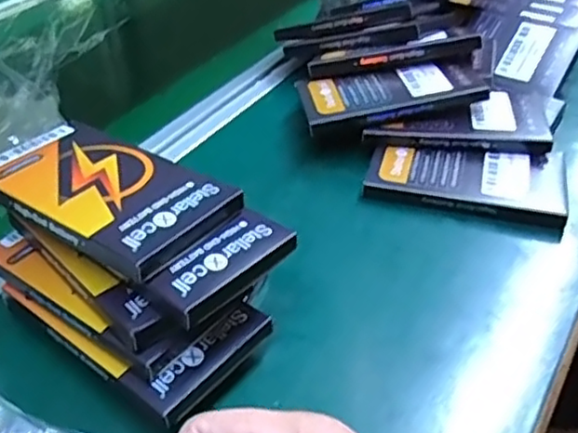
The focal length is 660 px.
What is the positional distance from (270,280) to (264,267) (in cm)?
7.6

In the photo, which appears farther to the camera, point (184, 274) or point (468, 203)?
point (468, 203)

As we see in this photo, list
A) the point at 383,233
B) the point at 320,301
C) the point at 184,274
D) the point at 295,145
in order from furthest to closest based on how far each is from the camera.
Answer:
1. the point at 295,145
2. the point at 383,233
3. the point at 320,301
4. the point at 184,274

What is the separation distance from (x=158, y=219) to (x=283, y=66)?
0.33 m

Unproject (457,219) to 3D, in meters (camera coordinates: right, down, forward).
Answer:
(0.115, 0.002, 0.457)

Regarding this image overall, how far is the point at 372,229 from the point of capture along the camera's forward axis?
453mm

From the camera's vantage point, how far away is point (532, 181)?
1.570 feet

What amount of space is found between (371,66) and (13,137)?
0.930 ft

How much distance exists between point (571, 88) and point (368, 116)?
0.25 meters

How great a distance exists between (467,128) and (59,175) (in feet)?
0.98

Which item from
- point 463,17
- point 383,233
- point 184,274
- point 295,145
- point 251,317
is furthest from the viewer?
point 463,17

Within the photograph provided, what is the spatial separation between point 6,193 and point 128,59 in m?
0.63

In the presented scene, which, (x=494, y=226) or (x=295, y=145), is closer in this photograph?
(x=494, y=226)

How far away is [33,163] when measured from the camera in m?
0.36

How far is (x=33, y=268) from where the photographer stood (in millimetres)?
356

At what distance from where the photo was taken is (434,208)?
0.46 m

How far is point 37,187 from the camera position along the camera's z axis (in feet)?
1.12

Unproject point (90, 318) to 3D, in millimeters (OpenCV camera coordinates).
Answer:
(-100, 51, 330)

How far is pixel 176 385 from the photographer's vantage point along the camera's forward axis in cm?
31.5

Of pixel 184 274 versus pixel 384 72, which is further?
pixel 384 72

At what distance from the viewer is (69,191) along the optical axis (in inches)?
13.46

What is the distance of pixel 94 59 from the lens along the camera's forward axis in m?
0.91

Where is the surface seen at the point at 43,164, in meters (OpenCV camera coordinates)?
(-0.136, -0.029, 0.362)
